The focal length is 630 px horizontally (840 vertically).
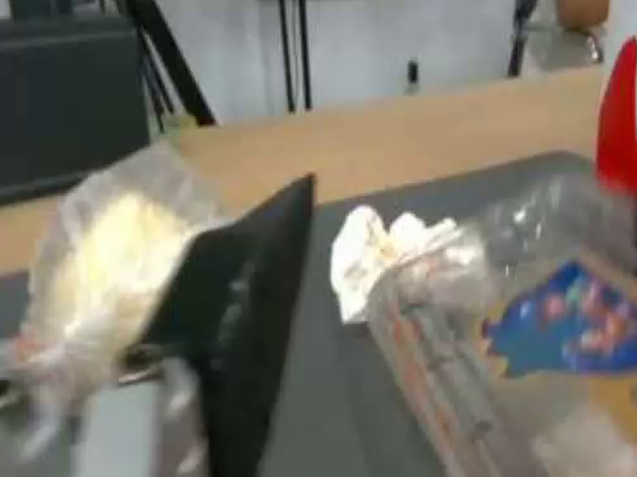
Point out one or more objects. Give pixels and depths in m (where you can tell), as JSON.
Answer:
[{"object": "tissue", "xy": [381, 247], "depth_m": 0.315}, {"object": "clear box", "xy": [580, 409]}]

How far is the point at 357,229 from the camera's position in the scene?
0.323 metres

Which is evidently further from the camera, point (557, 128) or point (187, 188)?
point (557, 128)

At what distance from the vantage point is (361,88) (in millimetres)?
2970

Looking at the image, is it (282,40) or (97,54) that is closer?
(97,54)

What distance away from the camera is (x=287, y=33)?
8.372 ft

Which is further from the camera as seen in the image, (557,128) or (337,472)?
(557,128)

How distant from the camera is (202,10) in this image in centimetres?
265.9

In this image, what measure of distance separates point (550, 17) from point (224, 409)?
2133 millimetres

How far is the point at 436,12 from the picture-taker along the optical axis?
9.777ft

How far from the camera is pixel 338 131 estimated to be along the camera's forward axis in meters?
0.592

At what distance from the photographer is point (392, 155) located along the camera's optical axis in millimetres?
521

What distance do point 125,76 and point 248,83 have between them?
2314 millimetres

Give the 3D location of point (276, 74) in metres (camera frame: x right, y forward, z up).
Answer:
(-0.167, 2.796, 0.543)

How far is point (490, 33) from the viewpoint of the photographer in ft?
10.141

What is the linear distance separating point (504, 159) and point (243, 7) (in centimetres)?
235.3

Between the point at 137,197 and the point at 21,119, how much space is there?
0.249m

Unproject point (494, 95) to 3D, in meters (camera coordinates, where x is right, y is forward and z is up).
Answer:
(0.197, 0.667, 0.120)
